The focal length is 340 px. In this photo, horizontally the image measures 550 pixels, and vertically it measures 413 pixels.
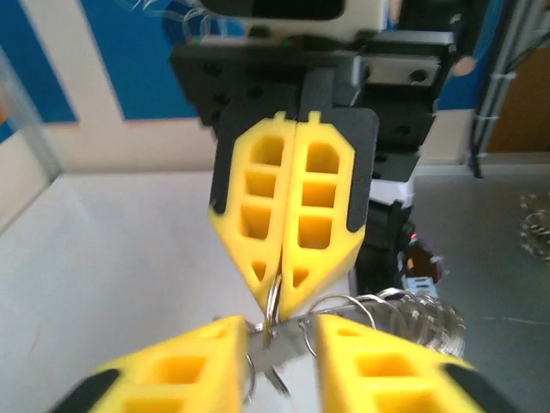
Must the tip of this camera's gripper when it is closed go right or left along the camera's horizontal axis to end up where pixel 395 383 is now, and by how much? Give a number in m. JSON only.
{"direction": "right", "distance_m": 0.020}

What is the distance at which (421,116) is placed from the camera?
13.1 cm

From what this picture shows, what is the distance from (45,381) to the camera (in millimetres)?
456

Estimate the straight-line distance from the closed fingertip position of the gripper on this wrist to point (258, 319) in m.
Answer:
0.434

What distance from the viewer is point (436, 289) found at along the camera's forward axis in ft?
1.707

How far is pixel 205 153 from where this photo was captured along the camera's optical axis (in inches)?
32.37

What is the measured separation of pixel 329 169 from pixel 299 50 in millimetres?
44

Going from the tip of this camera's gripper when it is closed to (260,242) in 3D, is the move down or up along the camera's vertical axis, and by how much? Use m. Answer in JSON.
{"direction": "up", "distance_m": 0.023}

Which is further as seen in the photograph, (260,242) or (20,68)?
(20,68)

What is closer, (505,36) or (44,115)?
(505,36)

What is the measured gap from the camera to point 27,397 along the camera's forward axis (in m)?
0.443

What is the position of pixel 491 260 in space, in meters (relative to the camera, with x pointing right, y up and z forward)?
(0.357, -0.089, 0.552)

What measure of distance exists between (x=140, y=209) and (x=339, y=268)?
696mm

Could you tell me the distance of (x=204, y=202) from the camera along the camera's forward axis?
0.730m

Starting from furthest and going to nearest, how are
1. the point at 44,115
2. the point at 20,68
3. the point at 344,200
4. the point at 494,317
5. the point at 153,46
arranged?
the point at 44,115, the point at 20,68, the point at 153,46, the point at 494,317, the point at 344,200

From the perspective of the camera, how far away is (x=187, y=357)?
72 mm

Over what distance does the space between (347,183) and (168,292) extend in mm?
515

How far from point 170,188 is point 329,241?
28.45 inches

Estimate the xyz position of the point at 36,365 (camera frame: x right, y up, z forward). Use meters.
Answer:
(-0.340, -0.226, 0.475)

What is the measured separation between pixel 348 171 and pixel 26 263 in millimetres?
731

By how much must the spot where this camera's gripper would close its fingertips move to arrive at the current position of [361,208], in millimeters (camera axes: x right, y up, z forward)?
(25, 34, 11)

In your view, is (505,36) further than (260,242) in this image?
Yes

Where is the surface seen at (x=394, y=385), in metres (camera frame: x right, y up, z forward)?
(0.021, -0.032, 0.059)

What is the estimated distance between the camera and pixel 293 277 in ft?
0.350

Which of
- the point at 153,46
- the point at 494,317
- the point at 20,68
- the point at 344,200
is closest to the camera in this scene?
the point at 344,200

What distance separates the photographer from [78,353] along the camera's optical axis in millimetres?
485

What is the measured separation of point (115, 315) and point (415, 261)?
493mm
